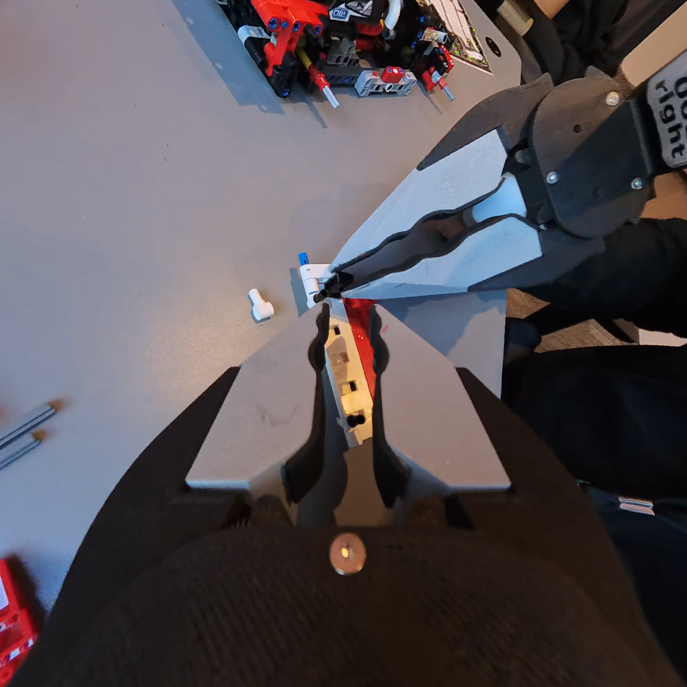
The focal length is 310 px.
If I'm looking through this camera, how far away is the spot at [324, 6]? Tell me briefly.
Answer: About 181 mm.
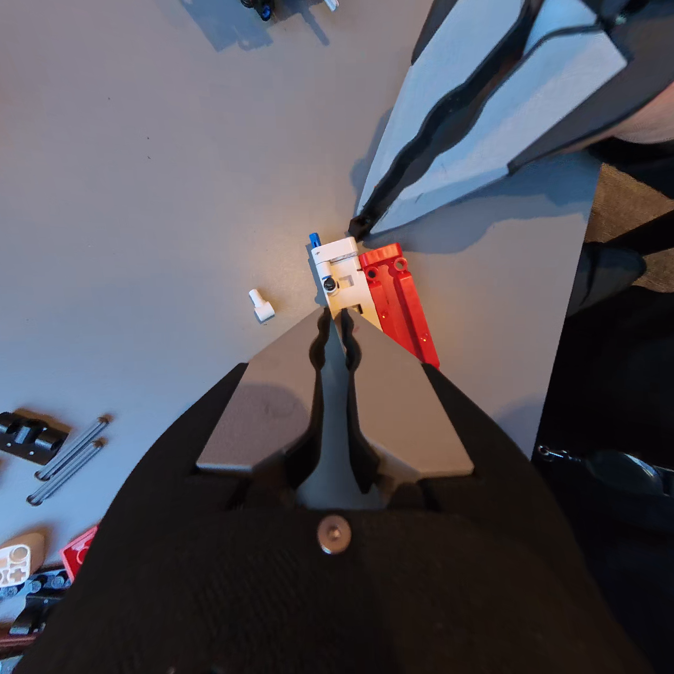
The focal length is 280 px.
If I'm looking through this camera, how far away is the spot at [46, 69]? Tell me briefly.
Answer: About 131 mm.
